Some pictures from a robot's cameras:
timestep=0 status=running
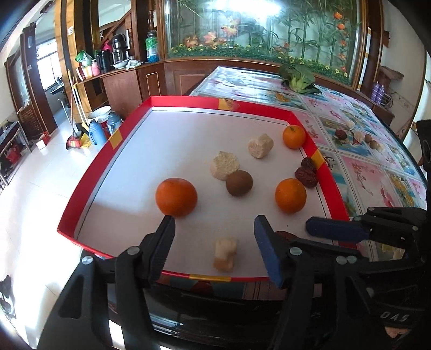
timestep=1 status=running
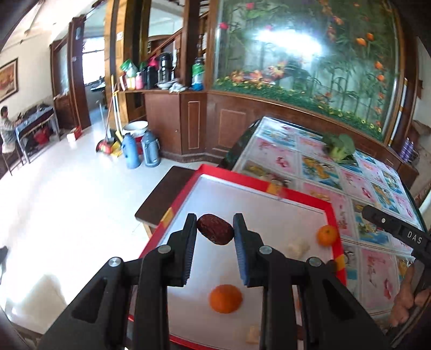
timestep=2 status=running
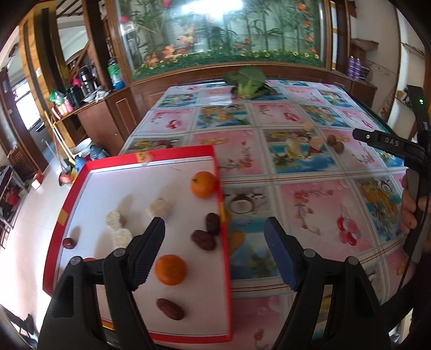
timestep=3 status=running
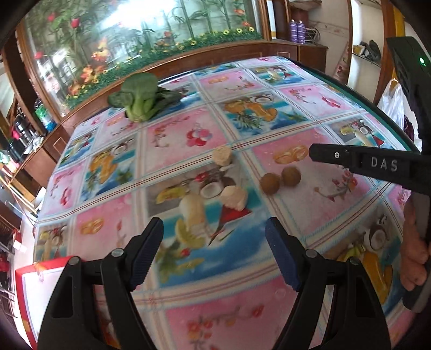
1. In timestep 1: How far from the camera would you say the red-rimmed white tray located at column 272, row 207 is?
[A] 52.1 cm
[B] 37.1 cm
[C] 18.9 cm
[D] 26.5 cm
D
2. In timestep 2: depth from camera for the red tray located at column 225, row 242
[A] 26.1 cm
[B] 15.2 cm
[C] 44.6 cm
B
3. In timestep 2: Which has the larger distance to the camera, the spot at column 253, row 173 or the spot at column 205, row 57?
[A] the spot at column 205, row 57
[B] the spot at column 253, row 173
A
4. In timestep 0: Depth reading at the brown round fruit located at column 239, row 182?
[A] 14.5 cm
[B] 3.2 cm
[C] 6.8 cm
A
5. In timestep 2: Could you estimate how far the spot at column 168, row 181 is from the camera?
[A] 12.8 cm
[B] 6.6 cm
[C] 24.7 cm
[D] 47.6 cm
C
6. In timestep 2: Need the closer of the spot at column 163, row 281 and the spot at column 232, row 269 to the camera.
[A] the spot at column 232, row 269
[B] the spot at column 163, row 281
B
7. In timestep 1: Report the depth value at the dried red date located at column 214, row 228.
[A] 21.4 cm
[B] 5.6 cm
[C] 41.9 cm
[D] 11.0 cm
D
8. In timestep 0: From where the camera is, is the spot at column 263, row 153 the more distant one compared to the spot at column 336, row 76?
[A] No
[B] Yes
A
